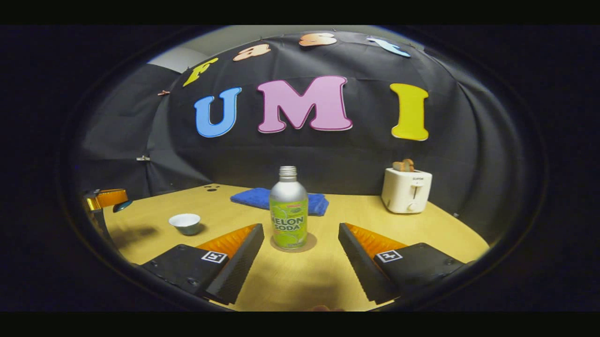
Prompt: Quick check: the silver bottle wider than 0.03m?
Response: Yes.

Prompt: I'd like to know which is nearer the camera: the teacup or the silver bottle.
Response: The silver bottle.

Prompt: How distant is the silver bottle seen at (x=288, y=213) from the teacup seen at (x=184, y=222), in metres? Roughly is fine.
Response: 0.32m.

